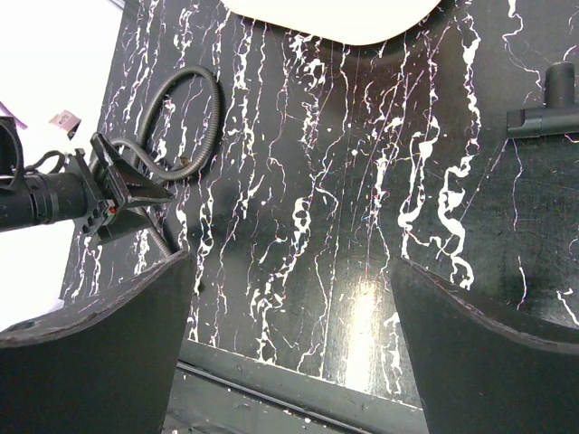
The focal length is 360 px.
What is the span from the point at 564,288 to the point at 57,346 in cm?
34.6

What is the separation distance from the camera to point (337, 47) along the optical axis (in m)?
0.454

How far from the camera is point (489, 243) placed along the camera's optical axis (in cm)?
32.0

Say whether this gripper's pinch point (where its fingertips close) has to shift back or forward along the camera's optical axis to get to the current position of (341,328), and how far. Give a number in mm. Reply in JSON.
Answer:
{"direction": "forward", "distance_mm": 230}

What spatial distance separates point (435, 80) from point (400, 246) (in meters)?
0.182

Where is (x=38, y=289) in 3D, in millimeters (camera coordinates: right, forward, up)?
(-509, 700, -138)

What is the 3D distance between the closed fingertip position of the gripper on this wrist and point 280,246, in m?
0.292

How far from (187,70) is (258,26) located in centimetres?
14.7

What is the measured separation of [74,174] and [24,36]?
0.461 m

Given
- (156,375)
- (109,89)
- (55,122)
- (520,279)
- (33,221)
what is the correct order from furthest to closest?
(109,89), (55,122), (33,221), (520,279), (156,375)

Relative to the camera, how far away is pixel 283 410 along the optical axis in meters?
0.395

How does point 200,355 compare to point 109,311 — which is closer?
point 109,311

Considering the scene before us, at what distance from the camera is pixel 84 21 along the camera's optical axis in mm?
747

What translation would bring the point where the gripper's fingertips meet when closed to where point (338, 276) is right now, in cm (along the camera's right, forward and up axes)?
(5.2, 24.3, -4.2)

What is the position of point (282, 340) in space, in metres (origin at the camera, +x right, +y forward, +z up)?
(-0.012, 0.413, -0.140)

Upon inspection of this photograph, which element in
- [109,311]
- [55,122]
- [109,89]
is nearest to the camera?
[109,311]

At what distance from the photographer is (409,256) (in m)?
0.356

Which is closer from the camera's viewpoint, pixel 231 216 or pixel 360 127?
pixel 360 127

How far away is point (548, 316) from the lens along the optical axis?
287 mm

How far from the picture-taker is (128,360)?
0.308ft

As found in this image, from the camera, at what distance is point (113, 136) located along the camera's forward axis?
2.307 feet

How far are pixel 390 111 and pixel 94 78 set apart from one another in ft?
2.244

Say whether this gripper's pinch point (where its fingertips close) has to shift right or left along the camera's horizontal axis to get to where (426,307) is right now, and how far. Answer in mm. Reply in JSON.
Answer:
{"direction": "right", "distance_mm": 43}

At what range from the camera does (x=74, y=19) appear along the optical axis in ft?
2.402

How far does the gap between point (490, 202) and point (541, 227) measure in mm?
45

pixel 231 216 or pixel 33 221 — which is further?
pixel 231 216

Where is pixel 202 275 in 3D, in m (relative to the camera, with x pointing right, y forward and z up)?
(-0.129, 0.501, -0.077)
